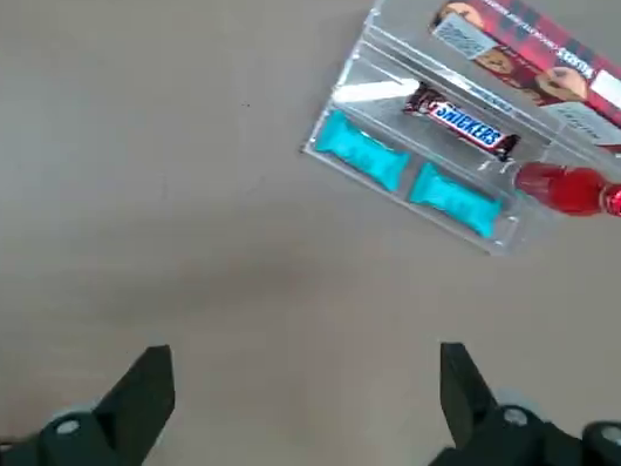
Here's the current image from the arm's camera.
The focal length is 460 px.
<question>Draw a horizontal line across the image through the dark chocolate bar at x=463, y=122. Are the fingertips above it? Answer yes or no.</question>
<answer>no</answer>
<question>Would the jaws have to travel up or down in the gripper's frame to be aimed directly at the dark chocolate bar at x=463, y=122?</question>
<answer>up</answer>
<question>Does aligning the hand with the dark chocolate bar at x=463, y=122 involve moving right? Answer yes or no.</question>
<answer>yes</answer>
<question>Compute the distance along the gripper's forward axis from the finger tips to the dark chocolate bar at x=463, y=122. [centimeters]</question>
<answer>about 39 centimeters</answer>
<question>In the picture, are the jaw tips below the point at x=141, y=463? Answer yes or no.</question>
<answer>no</answer>
